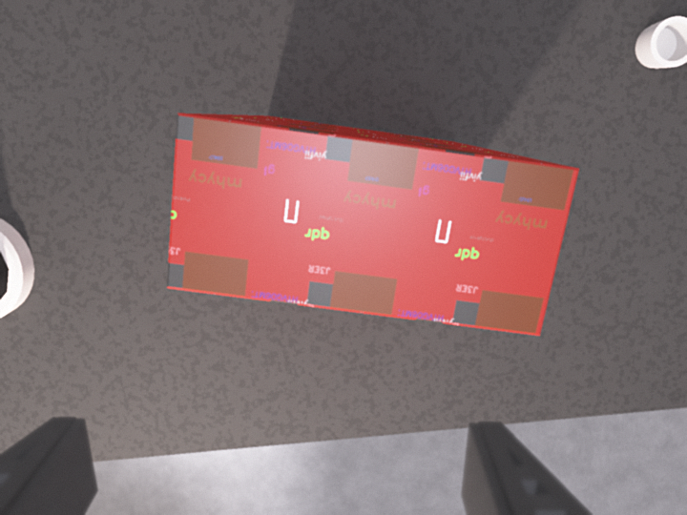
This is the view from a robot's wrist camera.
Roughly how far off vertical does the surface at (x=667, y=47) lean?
approximately 90 degrees
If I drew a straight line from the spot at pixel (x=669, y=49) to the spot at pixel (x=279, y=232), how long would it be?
approximately 0.363 m
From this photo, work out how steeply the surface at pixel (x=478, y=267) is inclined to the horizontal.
approximately 0 degrees
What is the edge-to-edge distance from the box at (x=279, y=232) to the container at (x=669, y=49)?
approximately 0.146 m
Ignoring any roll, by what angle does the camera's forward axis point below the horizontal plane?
approximately 76 degrees
